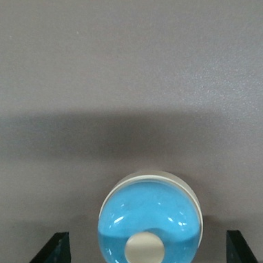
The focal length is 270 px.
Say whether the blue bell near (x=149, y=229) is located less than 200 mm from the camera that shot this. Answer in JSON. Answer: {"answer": true}
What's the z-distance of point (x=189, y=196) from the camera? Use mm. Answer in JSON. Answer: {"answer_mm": 152}
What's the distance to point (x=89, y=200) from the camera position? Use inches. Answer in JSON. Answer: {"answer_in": 6.9}
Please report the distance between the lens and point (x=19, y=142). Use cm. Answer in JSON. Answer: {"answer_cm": 18.0}
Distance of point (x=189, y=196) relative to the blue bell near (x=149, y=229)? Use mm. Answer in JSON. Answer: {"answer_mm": 34}
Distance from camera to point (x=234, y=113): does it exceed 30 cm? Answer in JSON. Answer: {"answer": false}
